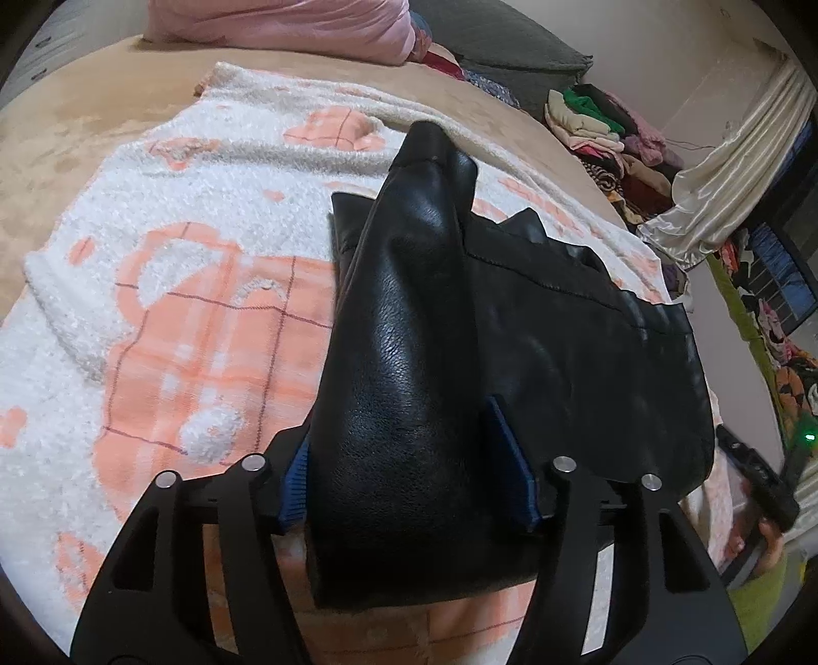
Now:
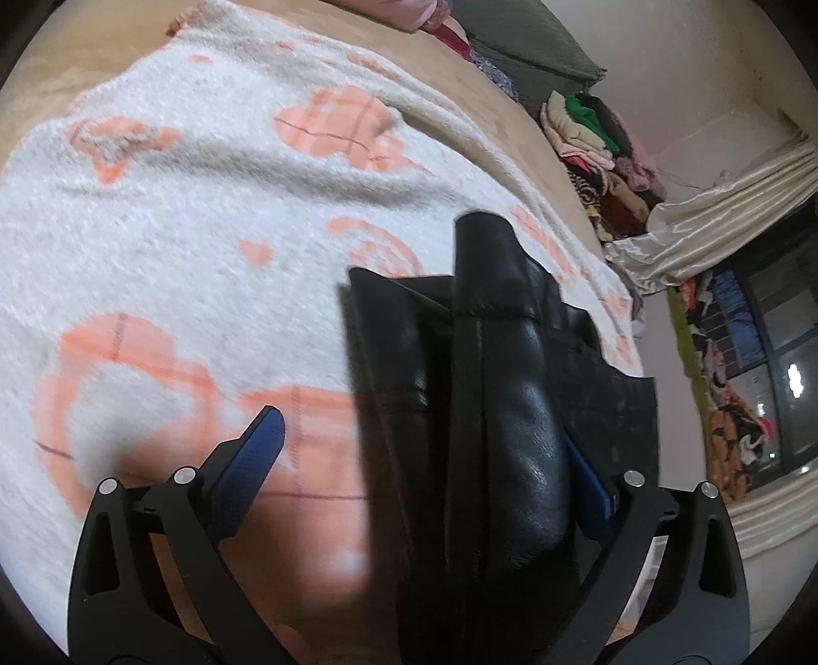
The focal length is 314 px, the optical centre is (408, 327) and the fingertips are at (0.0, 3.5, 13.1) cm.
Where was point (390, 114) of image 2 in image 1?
[369, 120]
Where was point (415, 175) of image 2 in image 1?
[389, 151]
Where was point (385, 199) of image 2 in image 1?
[368, 170]
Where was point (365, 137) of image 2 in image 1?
[348, 135]
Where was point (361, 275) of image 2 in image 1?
[338, 196]
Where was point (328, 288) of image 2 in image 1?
[321, 211]
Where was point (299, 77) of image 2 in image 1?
[296, 107]
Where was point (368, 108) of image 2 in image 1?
[348, 117]
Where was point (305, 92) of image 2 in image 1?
[302, 116]
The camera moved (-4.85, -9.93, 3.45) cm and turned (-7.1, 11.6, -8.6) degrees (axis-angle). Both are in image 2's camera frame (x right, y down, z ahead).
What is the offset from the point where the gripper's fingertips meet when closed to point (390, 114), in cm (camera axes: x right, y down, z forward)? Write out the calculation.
Same point in image 1: (369, 120)
Lens distortion: too large to triangulate
Estimated depth: about 22.3 cm
Right of the camera: about -1.6 cm
Down from the camera: about -18.2 cm
Offset = (right, down, depth) - fingertips = (-1.6, -18.2, 22.3) - (0.0, 3.5, 13.1) = (-1.6, -21.7, 9.2) cm
Is that point where the fingertips would close? no
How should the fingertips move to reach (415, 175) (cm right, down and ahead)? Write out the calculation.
Same point in image 1: (389, 151)
Lens distortion: too large to triangulate
Estimated depth: about 22.0 cm
Right of the camera: about 0.5 cm
Down from the camera: about -11.6 cm
Offset = (right, down, depth) - fingertips = (0.5, -11.6, 22.0) - (0.0, 3.5, 13.1) = (0.5, -15.1, 8.9) cm
Is that point where the fingertips would close? no
